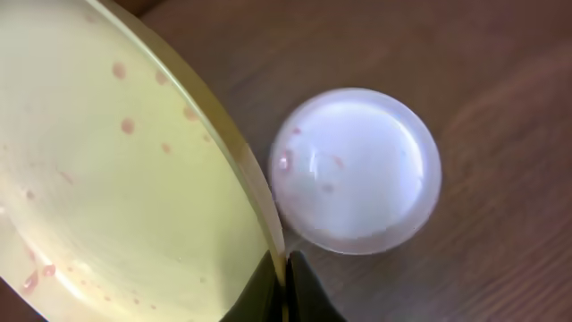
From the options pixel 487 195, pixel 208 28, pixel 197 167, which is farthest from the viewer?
pixel 208 28

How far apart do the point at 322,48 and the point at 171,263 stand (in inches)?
12.86

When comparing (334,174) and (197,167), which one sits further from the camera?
(334,174)

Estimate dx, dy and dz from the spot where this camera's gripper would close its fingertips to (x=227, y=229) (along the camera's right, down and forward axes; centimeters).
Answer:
(-2.1, -0.9, 1.3)

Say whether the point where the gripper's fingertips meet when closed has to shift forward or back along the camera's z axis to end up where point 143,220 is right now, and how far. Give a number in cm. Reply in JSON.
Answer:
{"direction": "forward", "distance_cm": 2.5}

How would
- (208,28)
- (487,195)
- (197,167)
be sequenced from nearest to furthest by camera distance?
(197,167) < (487,195) < (208,28)

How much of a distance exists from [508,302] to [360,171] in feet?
0.707

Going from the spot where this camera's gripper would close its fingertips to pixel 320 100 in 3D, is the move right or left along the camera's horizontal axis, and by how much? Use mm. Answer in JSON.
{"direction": "right", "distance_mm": 43}

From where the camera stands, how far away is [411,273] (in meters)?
0.331

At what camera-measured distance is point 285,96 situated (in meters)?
0.370

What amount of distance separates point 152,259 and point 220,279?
0.034 m

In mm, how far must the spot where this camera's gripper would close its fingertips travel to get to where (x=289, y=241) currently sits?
259

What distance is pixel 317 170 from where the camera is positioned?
1.142ft

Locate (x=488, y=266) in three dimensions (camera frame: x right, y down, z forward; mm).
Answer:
(231, 121, 324)

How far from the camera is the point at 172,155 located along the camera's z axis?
101 millimetres

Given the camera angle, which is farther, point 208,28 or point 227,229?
point 208,28

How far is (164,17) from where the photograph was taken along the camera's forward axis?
0.401 meters

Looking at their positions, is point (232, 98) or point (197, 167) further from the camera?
point (232, 98)

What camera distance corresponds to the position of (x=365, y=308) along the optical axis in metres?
0.330

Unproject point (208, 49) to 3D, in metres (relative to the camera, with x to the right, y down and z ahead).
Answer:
(-0.100, -0.148, 0.388)

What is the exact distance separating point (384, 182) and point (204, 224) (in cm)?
27.4

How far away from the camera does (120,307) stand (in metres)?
0.155

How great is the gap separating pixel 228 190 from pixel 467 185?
1.095 ft

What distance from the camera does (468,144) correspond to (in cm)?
34.2

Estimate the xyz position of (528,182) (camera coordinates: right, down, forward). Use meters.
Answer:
(0.283, 0.026, 0.331)

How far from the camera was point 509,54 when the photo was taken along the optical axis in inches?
13.81

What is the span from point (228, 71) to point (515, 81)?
355 millimetres
